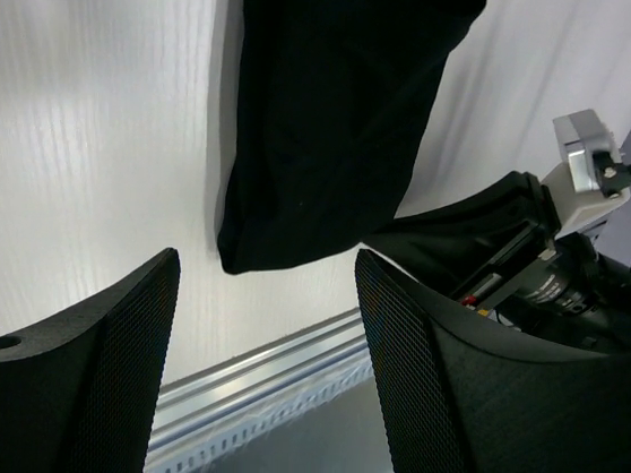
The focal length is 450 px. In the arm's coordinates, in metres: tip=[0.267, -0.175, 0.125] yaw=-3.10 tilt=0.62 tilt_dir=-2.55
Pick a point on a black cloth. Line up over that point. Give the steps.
Black cloth: pixel (356, 14)
Where the gripper would land: (153, 138)
Gap right in the picture: about 0.106 m
Gap up in the picture: about 0.056 m
Picture right, in the arm's axes = (cos(yaw), sin(yaw)) = (cos(-3.10), sin(-3.10)) = (-0.999, -0.042)
Picture up, in the arm's axes = (-sin(yaw), cos(yaw)) = (0.042, -0.999)
Move = gap right * picture right + gap up * picture up = 0.106 * (-0.999, -0.042) + 0.056 * (0.042, -0.999) = (-0.104, -0.060) m
New position = tip + move = (0.267, -0.175) + (-0.104, -0.060) = (0.163, -0.235) m
Distance to move = sqrt((-0.104)^2 + (-0.060)^2) = 0.120 m
Lined up before the move (within 0.02 m)? 0.120 >= 0.02, so no
